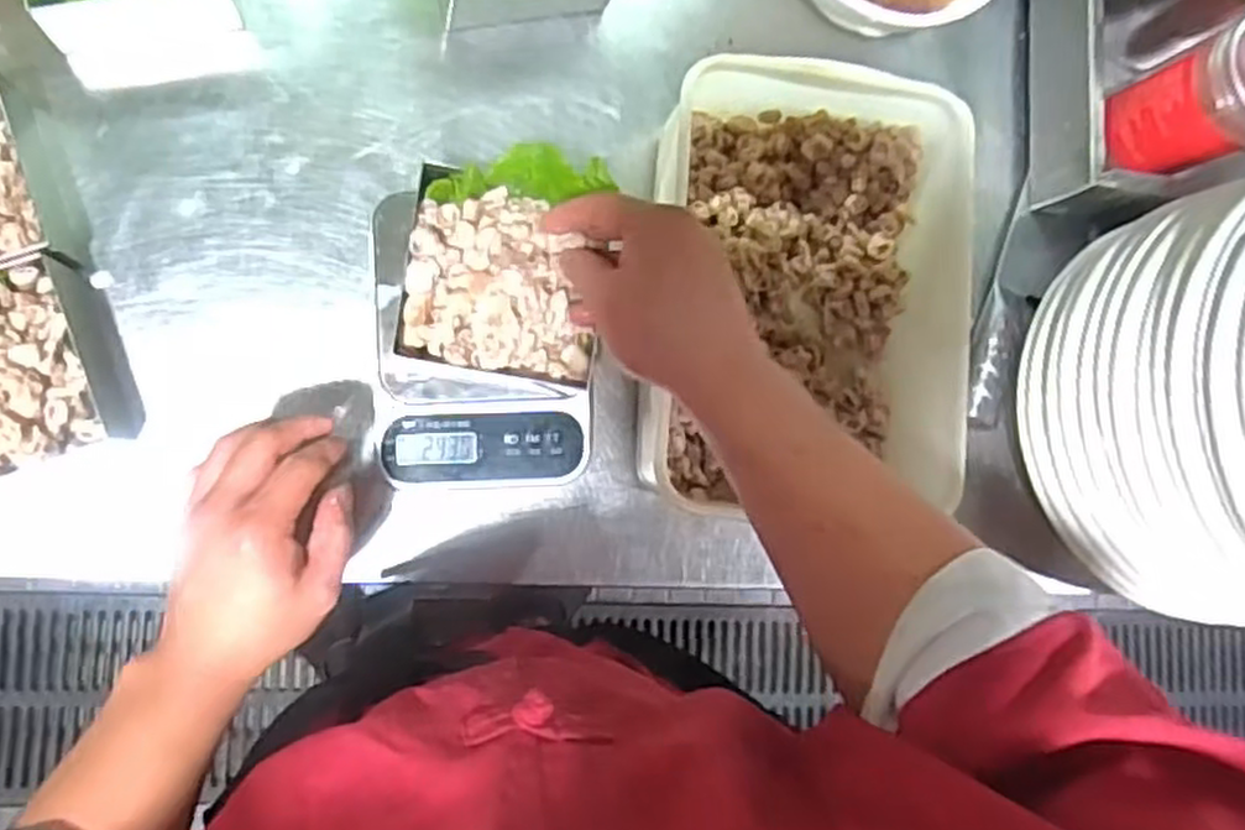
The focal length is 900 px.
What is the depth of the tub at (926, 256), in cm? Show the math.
Edges: (921, 81), (924, 497)
Real size ≈ 28.6 cm
Size in pixels = √((924 - 921)² + (497 - 81)²) = 416 px
Depth = focal length · real size / size in pixels = 900 · 28.6 / 416 = 61.9 cm
